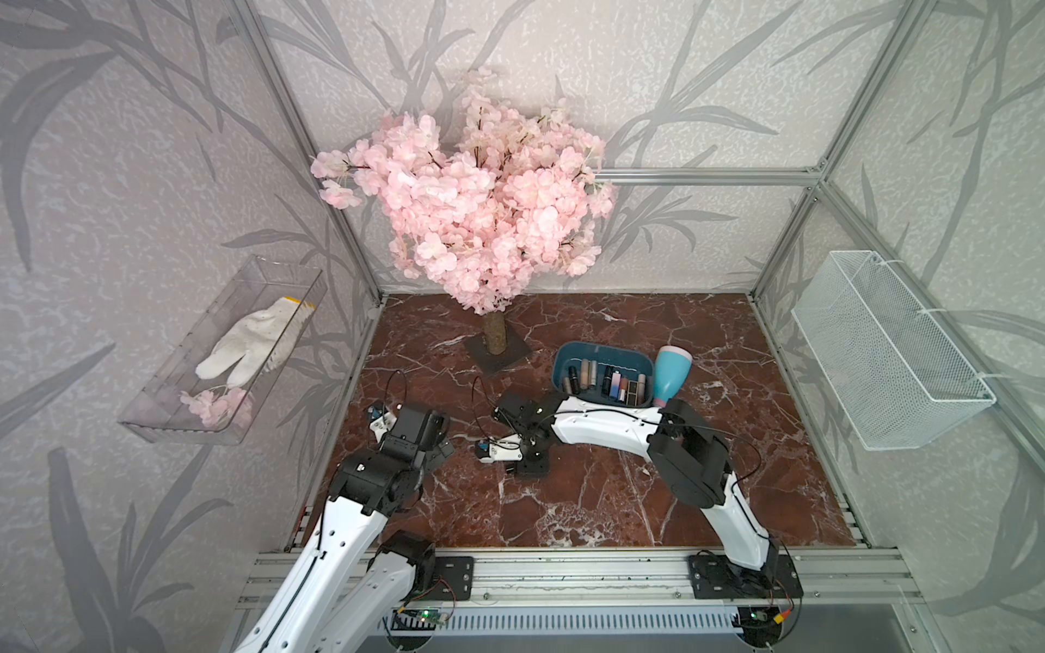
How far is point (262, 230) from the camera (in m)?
0.792
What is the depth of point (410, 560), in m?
0.638
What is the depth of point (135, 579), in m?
0.553
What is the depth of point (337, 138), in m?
0.900
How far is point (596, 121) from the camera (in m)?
0.888
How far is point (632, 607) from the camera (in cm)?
73.1
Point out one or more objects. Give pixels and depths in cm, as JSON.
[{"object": "pink flower sprig", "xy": [225, 408], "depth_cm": 60.9}, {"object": "white work glove", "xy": [258, 342], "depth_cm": 68.6}, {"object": "pink cherry blossom tree", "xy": [518, 196], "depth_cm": 67.5}, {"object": "aluminium front rail", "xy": [507, 579], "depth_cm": 76.2}]
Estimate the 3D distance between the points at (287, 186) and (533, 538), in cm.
90.7
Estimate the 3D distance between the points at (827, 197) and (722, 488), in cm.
79.2
